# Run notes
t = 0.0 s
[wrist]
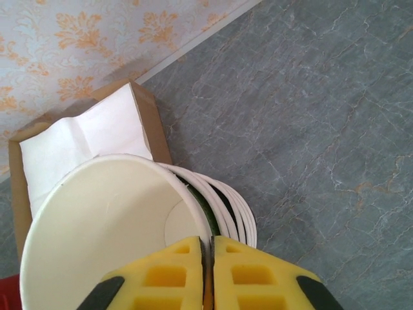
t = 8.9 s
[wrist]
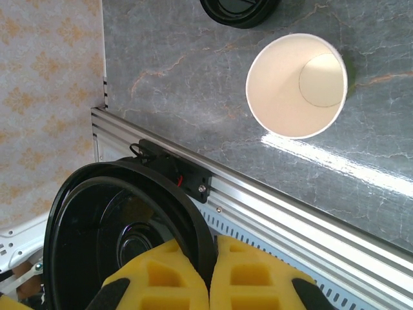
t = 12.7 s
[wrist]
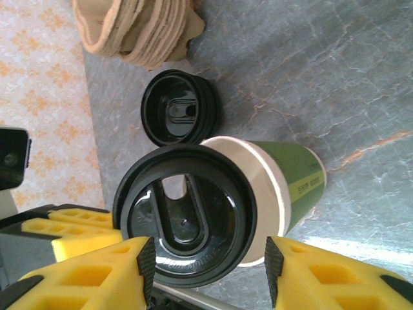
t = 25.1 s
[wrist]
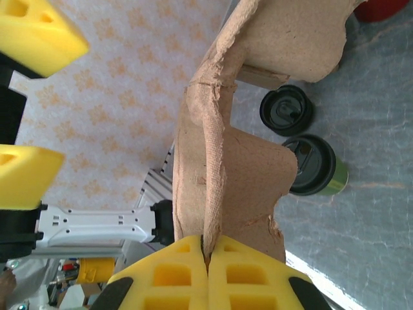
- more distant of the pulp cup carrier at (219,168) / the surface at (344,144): The surface at (344,144).
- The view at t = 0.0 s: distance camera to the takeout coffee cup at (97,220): 135 millimeters.
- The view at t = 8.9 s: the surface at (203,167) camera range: 465 millimeters.
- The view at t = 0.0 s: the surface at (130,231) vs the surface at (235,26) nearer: The surface at (130,231).
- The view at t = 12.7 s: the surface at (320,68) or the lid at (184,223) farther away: The surface at (320,68).
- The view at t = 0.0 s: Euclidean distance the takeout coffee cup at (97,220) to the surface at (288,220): 207 millimeters.
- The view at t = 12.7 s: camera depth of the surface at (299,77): 237 millimeters.
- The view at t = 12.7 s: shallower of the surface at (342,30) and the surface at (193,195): The surface at (193,195).
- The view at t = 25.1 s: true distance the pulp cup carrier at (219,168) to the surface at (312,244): 408 millimeters.
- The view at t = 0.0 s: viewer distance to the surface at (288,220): 277 millimeters.
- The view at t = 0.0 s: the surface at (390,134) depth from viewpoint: 260 millimeters.
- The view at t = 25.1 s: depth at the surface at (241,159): 109 millimeters.
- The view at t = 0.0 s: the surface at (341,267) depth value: 254 millimeters.
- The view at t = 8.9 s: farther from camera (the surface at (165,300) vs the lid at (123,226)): The lid at (123,226).
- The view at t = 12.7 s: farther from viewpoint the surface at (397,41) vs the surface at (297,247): The surface at (397,41).
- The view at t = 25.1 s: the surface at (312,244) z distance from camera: 423 millimeters.
